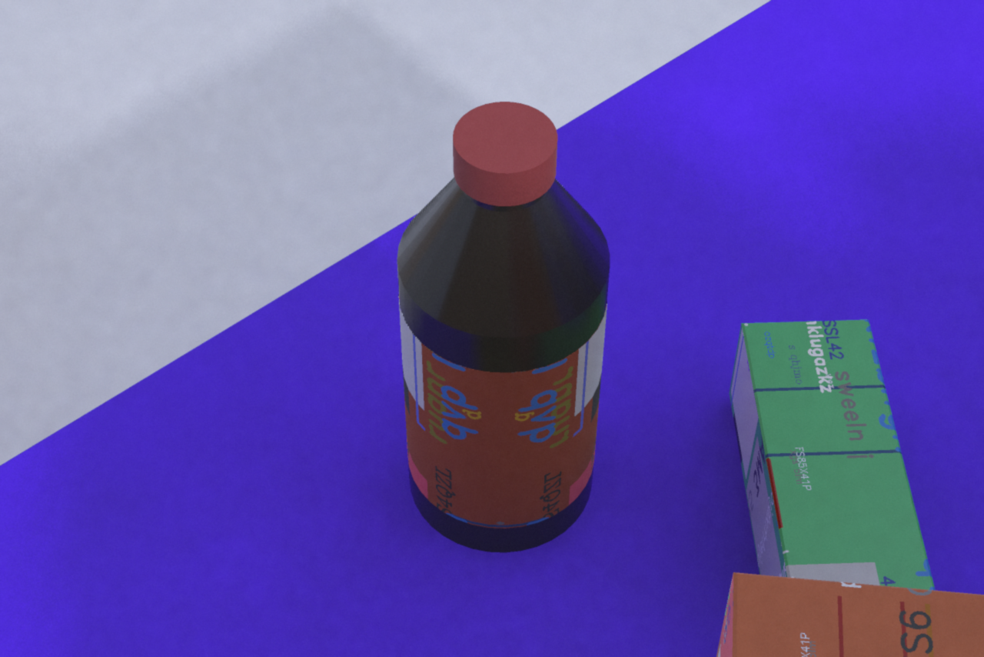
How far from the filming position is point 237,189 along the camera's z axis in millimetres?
1719

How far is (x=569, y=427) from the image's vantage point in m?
0.551

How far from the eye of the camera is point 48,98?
180.6cm

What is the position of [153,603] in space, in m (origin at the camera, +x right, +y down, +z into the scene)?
(-0.114, 0.093, 0.577)

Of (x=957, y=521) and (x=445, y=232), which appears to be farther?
(x=957, y=521)

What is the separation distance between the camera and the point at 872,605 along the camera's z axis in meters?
0.356

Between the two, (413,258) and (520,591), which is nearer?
(413,258)

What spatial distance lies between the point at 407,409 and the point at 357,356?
0.280 ft

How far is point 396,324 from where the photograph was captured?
0.659 m

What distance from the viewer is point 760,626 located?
352mm

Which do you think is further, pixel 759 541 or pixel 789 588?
pixel 759 541

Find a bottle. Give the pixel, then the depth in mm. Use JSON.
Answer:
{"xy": [502, 338], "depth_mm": 505}

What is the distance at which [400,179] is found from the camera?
1.729m

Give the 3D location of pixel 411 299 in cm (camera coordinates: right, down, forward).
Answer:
(-2.4, -0.9, 51.5)

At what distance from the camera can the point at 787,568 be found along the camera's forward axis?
0.537m

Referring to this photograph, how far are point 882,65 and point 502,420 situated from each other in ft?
1.040

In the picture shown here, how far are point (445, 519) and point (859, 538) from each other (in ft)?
0.457

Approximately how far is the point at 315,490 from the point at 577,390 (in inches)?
4.69
